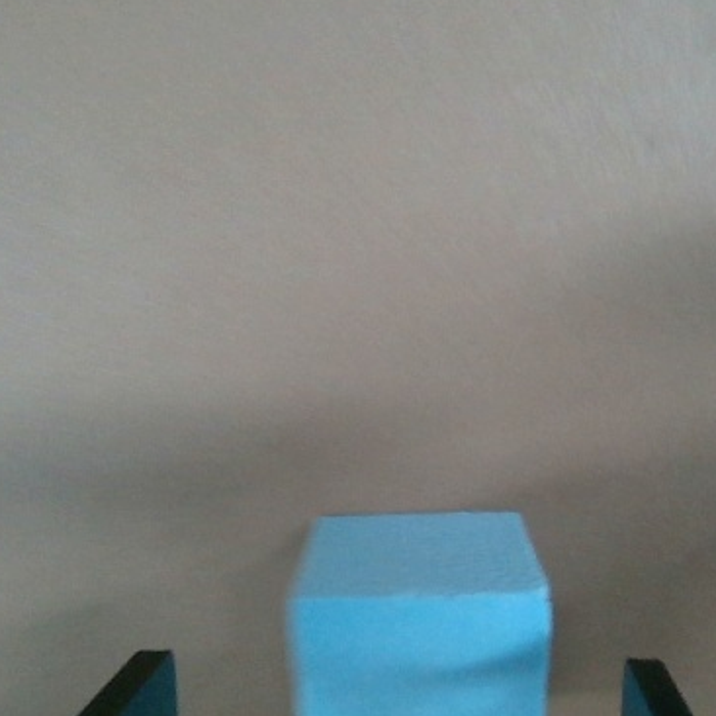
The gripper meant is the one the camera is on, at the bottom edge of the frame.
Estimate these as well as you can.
**you're the gripper. is the blue block less than 0.023 m from your fingertips? Answer yes or no.**
Yes

